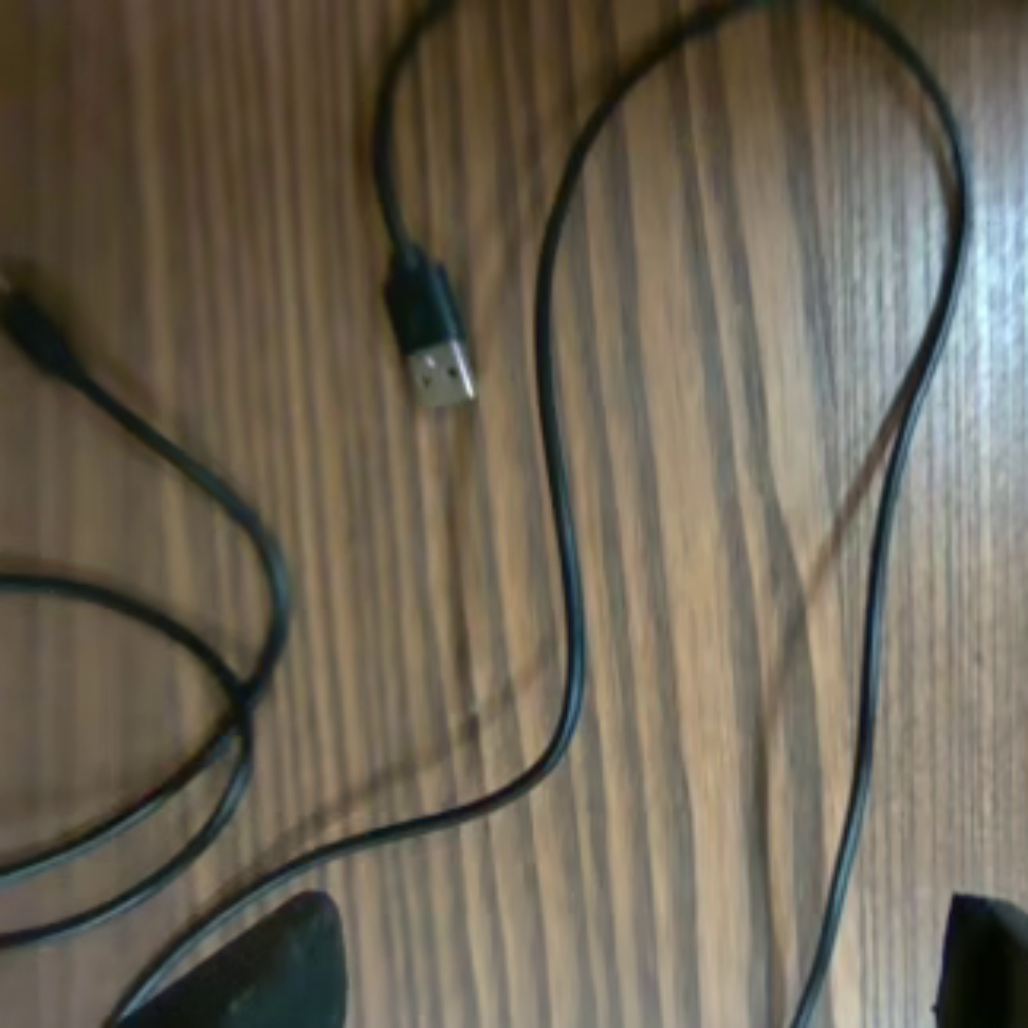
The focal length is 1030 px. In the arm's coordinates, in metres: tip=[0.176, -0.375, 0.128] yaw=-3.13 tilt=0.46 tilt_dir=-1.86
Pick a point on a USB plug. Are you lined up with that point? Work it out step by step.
USB plug: at (426, 318)
Where the gripper would land: (572, 733)
Offset right in the image ≈ -0.032 m
Offset up in the image ≈ 0.089 m
Image right, in the arm's axes = (cos(yaw), sin(yaw)) = (cos(-3.13), sin(-3.13)) = (-1.000, -0.012)
Image up, in the arm's axes = (-sin(yaw), cos(yaw)) = (0.012, -1.000)
Move = offset right × image right + offset up × image up = -0.032 × (-1.000, -0.012) + 0.089 × (0.012, -1.000) = (0.033, -0.089) m
New position = tip + move = (0.176, -0.375) + (0.033, -0.089) = (0.209, -0.464) m
Length of the move = √(0.033² + (-0.089)²) = 0.095 m
Lined up (within 0.02 m)? 0.095 ≥ 0.02, so no
